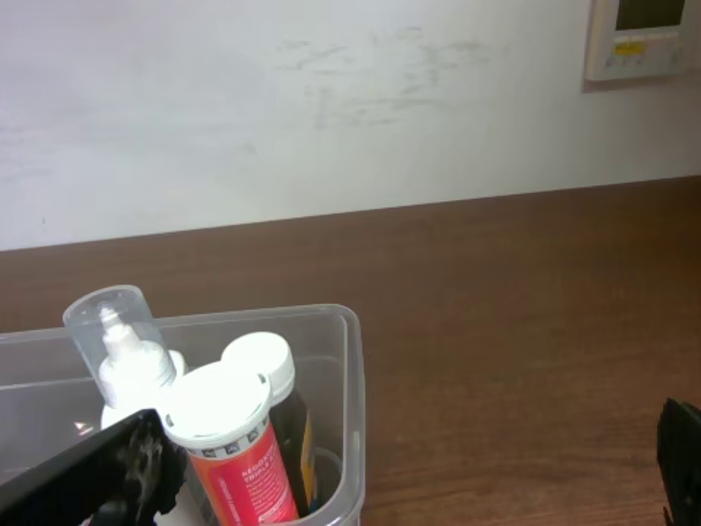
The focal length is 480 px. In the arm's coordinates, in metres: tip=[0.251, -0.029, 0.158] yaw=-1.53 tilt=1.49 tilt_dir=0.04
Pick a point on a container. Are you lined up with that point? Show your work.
Container: pixel (15, 406)
Where the gripper would land if lowered straight down: below the picture
Gap right in the picture ≈ -0.229 m
Gap up in the picture ≈ 0.130 m
Picture right, in the arm's axes = (cos(yaw), sin(yaw)) = (cos(-1.53), sin(-1.53)) = (0.041, -0.999)
Picture up, in the arm's axes = (-sin(yaw), cos(yaw)) = (0.999, 0.041)
Move = gap right × picture right + gap up × picture up = -0.229 × (0.041, -0.999) + 0.130 × (0.999, 0.041) = (0.120, 0.234) m
New position = tip + move = (0.251, -0.029) + (0.120, 0.234) = (0.371, 0.205) m
Distance to move = √(0.120² + 0.234²) = 0.263 m
Lined up (within 0.02 m)? 0.263 ≥ 0.02, so no
